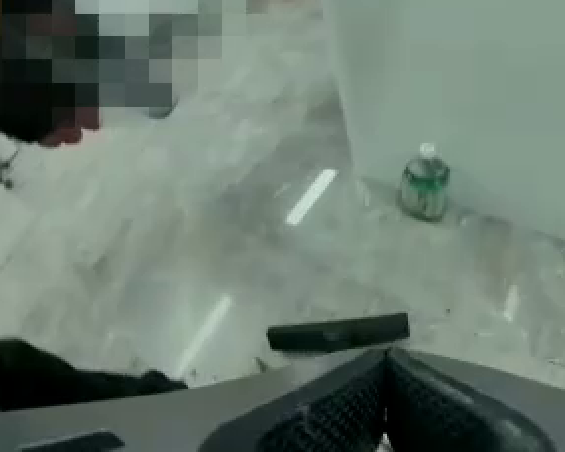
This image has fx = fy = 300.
* **true distance the nozzle located at (341,336) to the spot at (530,100):** 544mm
* **distance from camera to the nozzle located at (341,336):** 539mm
* **the spot at (258,341) depth estimate:** 644mm
* **nearest pick (the spot at (308,258), the spot at (395,288)):** the spot at (395,288)
* **the spot at (530,100) depth:** 357mm
